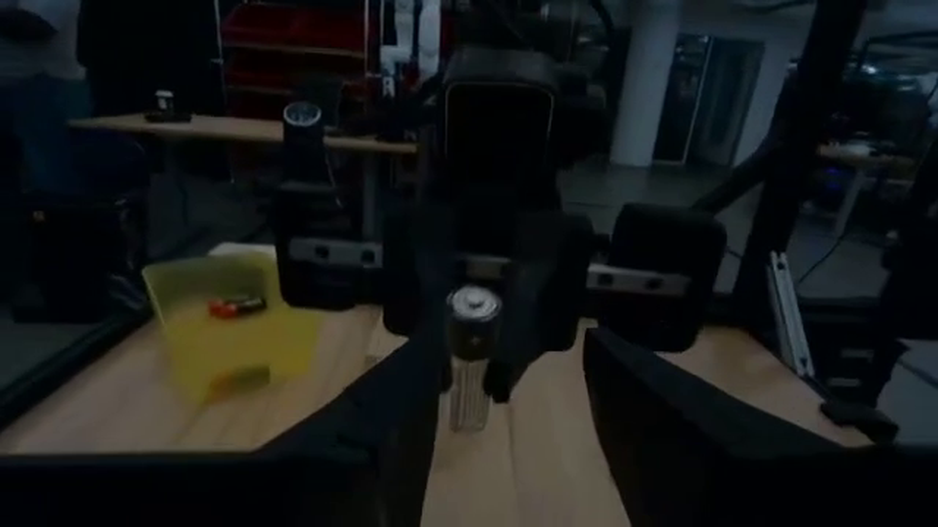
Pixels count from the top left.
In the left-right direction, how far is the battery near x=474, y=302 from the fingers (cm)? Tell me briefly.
Roughly 1 cm to the left.

